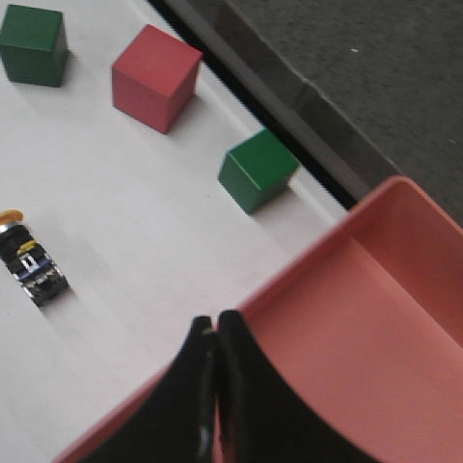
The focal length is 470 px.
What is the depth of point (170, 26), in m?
0.49
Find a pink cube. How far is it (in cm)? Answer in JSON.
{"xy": [155, 69], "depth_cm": 39.4}
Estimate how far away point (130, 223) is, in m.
0.40
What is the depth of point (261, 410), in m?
0.07
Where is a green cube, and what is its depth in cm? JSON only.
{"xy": [258, 168], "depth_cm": 38.2}
